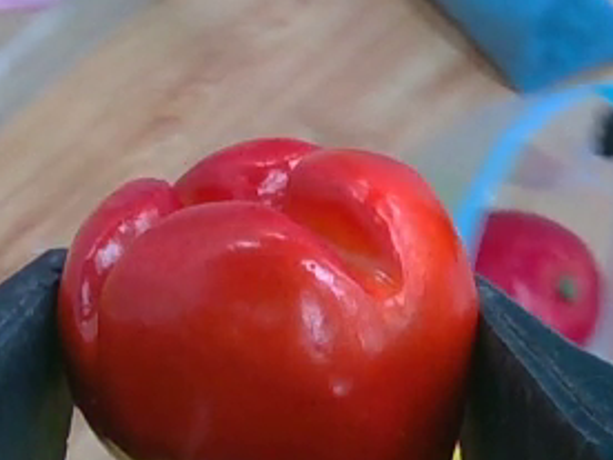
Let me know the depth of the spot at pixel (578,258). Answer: 15.6 in
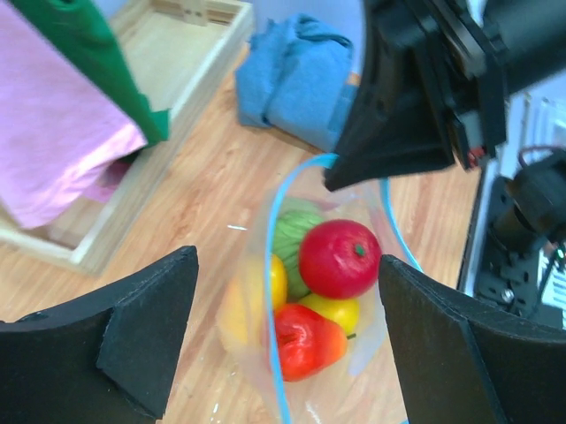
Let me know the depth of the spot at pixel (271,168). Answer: 20.7 in
